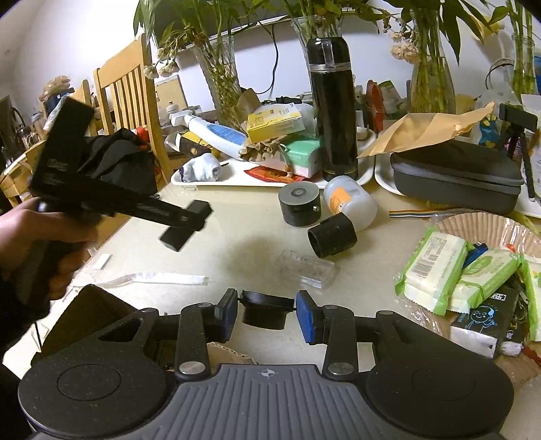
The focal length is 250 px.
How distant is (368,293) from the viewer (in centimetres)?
24.8

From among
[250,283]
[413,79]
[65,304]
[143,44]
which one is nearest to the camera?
[250,283]

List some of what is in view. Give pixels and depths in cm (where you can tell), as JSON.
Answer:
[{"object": "clear plastic case", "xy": [306, 269]}, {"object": "wooden chair", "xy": [128, 98], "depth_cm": 76.2}, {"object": "grey zip case", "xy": [456, 176], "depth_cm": 24.7}, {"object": "small black round cap", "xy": [265, 310], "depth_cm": 13.9}]

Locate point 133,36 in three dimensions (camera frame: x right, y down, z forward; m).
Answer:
(-0.750, -1.109, 0.934)

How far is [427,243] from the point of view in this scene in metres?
0.231

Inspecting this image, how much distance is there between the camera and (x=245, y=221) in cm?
39.2

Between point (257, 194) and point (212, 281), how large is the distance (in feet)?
0.630

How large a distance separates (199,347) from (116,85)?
3.633ft

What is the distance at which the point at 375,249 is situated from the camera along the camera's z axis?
0.958 feet

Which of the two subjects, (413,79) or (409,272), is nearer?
(409,272)

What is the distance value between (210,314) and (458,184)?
31.9cm

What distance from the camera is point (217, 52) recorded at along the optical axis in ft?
1.531

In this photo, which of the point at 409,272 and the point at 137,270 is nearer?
the point at 409,272

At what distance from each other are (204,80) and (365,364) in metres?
1.345

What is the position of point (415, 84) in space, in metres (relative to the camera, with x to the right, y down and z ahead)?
(0.298, -0.301, 0.379)

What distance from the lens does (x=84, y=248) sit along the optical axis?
7.24 inches

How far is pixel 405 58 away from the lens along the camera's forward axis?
10.32 inches

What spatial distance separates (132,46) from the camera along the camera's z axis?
59.7 centimetres
